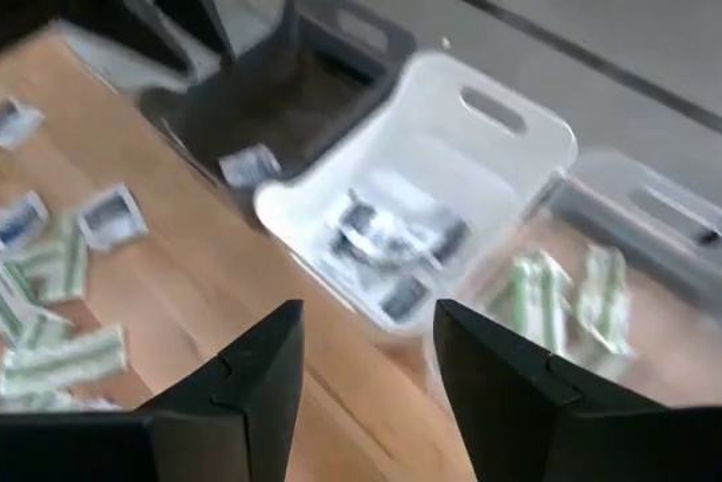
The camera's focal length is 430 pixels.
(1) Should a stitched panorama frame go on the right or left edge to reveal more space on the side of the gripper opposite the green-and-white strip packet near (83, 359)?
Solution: right
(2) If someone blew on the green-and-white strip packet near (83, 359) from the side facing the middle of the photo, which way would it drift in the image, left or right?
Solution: left
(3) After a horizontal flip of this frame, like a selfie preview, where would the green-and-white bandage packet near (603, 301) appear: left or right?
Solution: left
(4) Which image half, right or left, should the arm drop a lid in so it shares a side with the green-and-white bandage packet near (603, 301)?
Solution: right
